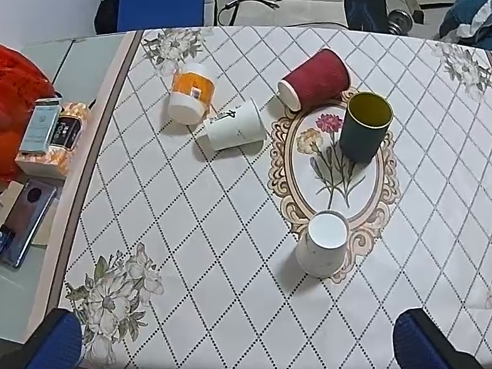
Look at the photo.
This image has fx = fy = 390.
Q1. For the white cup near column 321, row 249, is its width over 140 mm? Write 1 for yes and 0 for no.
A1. 0

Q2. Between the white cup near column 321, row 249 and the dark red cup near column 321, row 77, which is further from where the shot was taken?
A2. The dark red cup

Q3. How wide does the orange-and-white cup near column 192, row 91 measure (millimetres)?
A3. 69 mm

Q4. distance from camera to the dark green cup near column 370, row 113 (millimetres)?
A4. 555 mm

